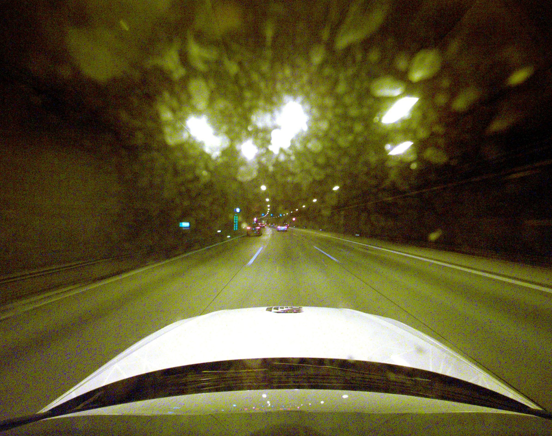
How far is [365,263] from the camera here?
8.17m

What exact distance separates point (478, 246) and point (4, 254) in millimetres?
17053

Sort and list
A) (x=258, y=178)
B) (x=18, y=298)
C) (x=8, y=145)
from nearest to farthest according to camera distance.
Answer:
(x=18, y=298), (x=8, y=145), (x=258, y=178)

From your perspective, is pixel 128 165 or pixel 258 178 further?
pixel 258 178

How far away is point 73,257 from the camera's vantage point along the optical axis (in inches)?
278

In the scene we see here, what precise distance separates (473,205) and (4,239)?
56.8 ft

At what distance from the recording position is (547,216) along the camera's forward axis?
7.88m

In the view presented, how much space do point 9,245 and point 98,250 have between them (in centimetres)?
263

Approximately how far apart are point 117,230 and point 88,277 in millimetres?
2968

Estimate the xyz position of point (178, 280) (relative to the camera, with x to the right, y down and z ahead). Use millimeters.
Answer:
(-2723, 1712, 6262)

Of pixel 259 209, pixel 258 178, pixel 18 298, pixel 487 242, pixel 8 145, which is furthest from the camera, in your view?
pixel 259 209

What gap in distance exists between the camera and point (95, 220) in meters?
7.84

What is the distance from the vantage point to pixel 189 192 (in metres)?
15.9

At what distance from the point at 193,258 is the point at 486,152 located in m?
14.5

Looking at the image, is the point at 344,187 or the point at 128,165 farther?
the point at 344,187

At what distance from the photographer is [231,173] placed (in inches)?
655

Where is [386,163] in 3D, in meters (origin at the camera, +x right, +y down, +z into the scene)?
(6.09, -2.95, 12.26)

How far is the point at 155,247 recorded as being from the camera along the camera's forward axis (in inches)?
464

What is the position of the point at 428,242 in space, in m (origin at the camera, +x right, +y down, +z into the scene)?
(9.89, 1.55, 14.26)

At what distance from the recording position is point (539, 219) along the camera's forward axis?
8.14 metres

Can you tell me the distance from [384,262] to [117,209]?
10.6m

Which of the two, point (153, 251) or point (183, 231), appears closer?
point (153, 251)

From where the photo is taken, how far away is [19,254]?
224 inches
